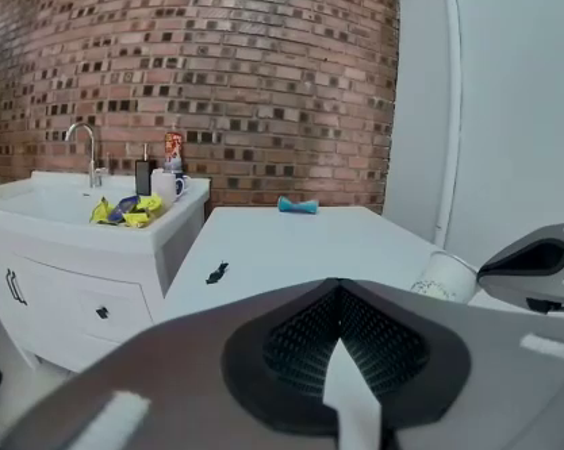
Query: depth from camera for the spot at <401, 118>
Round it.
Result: Approximately 75 centimetres.
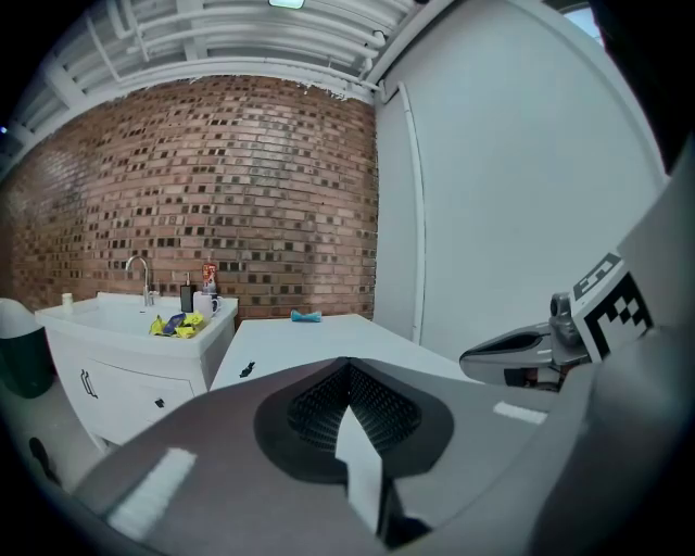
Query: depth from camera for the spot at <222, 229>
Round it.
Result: Approximately 72 centimetres.
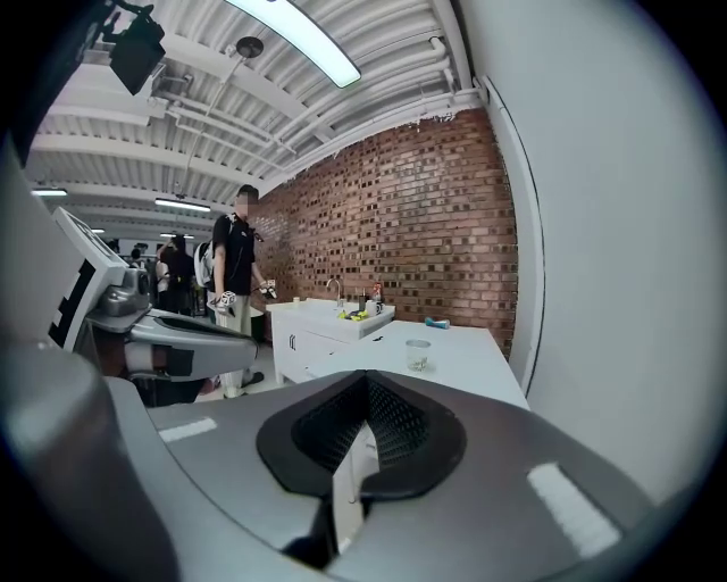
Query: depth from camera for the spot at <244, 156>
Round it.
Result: Approximately 199 centimetres.
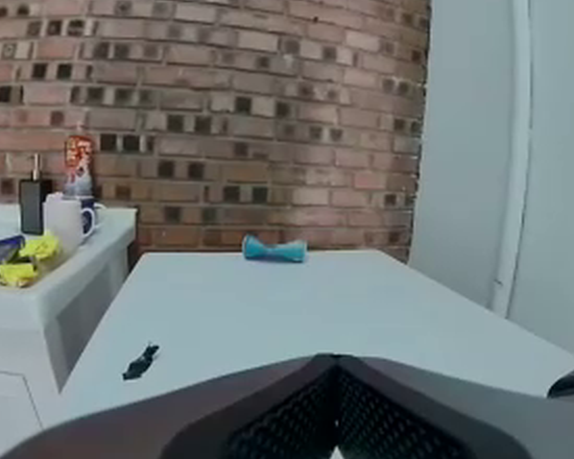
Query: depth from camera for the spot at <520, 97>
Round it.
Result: Approximately 52 centimetres.
